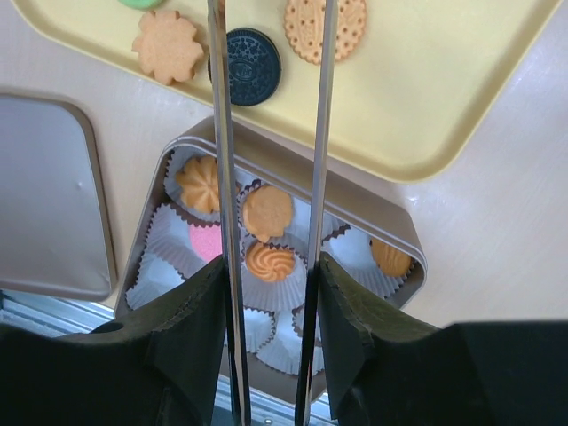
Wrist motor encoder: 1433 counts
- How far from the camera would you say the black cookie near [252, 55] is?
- 21.5 cm
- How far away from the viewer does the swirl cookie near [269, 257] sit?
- 28.4 cm
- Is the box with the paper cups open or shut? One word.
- Open
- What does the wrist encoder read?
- The wrist motor encoder reads 1433 counts.
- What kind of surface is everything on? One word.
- Table
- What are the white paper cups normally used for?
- Holding baked treats
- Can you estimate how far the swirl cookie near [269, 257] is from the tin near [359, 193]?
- 8.9 cm
